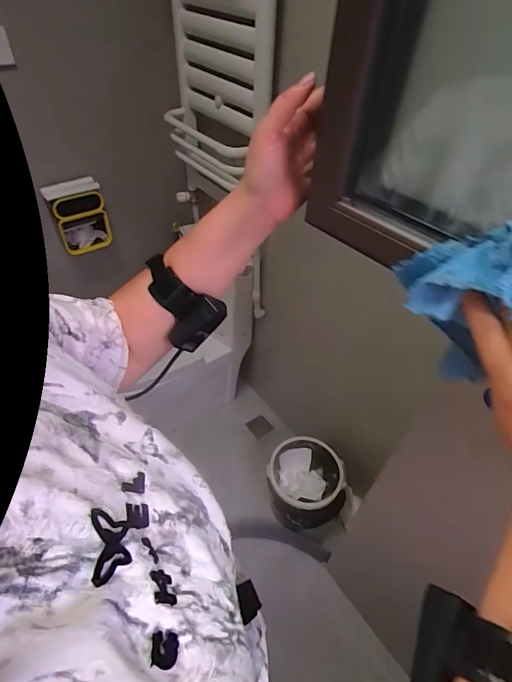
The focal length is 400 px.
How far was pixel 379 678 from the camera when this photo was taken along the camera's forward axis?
1130 mm

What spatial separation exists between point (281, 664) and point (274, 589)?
198mm

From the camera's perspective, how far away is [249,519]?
4.793 feet

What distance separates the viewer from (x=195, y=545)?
11.48 inches

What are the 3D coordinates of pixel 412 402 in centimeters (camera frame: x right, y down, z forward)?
(56.5, 22.2, 143.0)

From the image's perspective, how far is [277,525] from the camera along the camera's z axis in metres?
1.446

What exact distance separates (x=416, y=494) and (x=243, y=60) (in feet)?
4.670

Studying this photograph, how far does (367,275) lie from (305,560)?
101.3 centimetres

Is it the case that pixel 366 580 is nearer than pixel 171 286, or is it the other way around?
pixel 171 286

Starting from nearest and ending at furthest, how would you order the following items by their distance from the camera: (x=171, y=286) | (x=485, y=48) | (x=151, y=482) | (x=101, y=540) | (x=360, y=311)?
(x=101, y=540)
(x=151, y=482)
(x=171, y=286)
(x=485, y=48)
(x=360, y=311)

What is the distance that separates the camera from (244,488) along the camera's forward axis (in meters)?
1.482

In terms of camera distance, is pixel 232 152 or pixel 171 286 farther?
pixel 232 152

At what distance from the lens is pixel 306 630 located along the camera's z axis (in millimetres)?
1255

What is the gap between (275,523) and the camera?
1.447 meters

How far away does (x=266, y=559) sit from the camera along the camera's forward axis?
140.4 cm

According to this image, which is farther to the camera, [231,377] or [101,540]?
[231,377]

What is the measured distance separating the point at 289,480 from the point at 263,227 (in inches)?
45.35

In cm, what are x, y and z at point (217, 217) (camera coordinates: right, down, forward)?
(-3.9, -12.8, 40.9)

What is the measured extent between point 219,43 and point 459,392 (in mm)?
1254

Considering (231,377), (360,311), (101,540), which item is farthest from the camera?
(231,377)

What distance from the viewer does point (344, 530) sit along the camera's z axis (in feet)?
4.615

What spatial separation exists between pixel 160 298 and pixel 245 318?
1.055 metres

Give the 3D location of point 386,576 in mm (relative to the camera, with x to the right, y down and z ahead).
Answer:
(440, 796, 1337)
